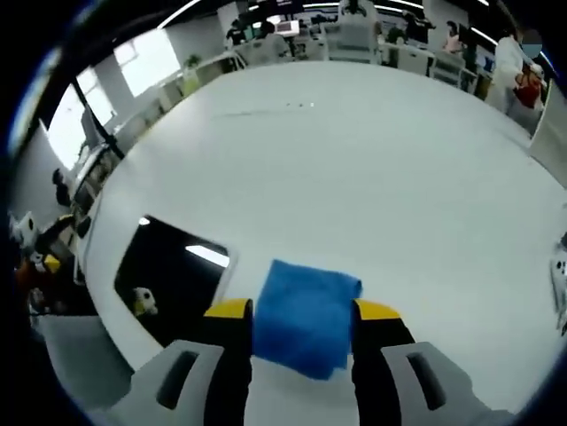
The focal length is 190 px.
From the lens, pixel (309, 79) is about 50.4 cm away.
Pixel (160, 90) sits 280.5 cm from the camera.
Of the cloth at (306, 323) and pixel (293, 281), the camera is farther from pixel (293, 281).
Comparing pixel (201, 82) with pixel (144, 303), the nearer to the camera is pixel (144, 303).
